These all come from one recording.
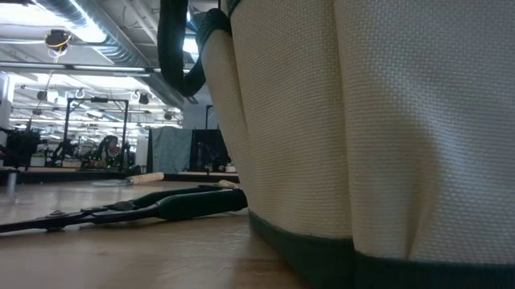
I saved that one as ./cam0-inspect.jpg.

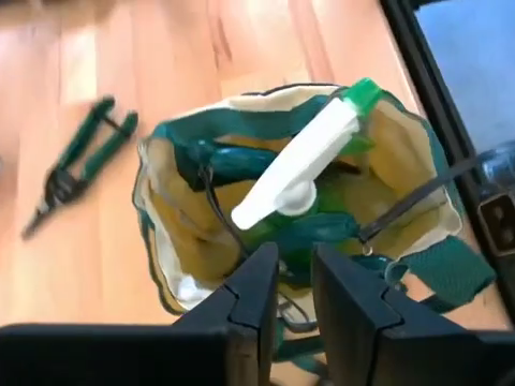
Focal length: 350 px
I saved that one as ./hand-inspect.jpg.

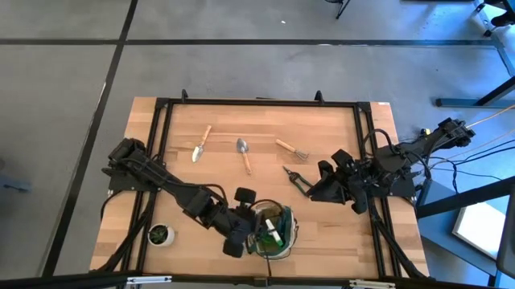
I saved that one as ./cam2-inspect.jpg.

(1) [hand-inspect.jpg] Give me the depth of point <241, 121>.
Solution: about 22.2 cm
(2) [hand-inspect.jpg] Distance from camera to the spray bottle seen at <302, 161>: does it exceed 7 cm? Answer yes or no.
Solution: yes
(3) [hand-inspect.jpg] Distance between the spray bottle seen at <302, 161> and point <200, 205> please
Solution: about 8.0 cm
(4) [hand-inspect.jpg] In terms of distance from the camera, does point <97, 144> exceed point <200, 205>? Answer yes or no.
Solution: yes
